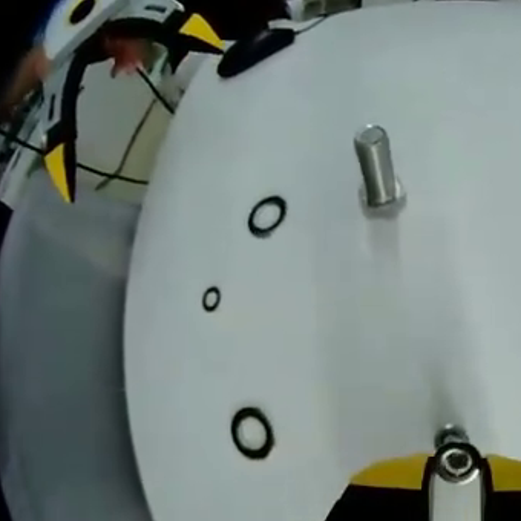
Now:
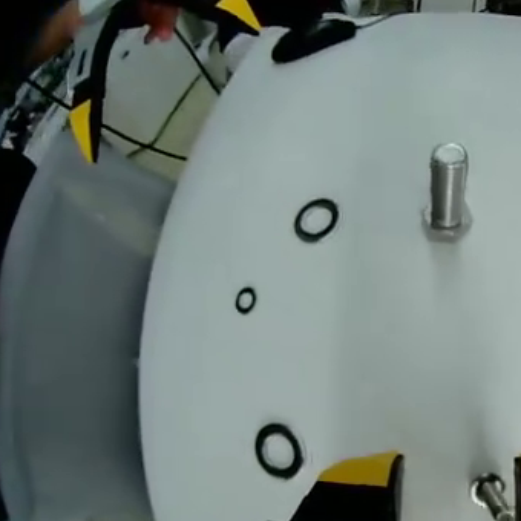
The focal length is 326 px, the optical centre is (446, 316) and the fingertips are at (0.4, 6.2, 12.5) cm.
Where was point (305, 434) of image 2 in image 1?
[275, 414]
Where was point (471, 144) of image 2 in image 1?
[405, 126]
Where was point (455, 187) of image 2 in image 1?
[382, 165]
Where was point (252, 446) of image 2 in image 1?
[228, 431]
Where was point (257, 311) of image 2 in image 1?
[222, 307]
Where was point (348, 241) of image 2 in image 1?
[296, 230]
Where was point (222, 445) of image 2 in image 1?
[204, 436]
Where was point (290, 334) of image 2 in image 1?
[252, 323]
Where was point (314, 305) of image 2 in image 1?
[271, 293]
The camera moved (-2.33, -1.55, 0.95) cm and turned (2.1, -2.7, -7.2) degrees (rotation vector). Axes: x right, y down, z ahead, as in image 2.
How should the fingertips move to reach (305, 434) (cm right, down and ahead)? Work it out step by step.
Match in image 1: (275, 414)
Lens distortion: too large to triangulate
Depth by eye ≈ 17.1 cm
Right of the camera ≈ -8.3 cm
Down from the camera ≈ 7.0 cm
From the fingertips = (right, down, depth) - fingertips = (-8.3, 7.0, 17.1) - (0.4, 6.2, 12.5) = (-8.7, 0.8, 4.6) cm
Between the fingers? no
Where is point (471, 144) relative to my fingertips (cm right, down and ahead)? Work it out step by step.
Match in image 1: (405, 126)
Lens distortion: too large to triangulate
Depth by eye ≈ 23.2 cm
Right of the camera ≈ 2.0 cm
Down from the camera ≈ -13.6 cm
From the fingertips = (right, down, depth) - fingertips = (2.0, -13.6, 23.2) - (0.4, 6.2, 12.5) = (1.6, -19.8, 10.7) cm
Between the fingers? no
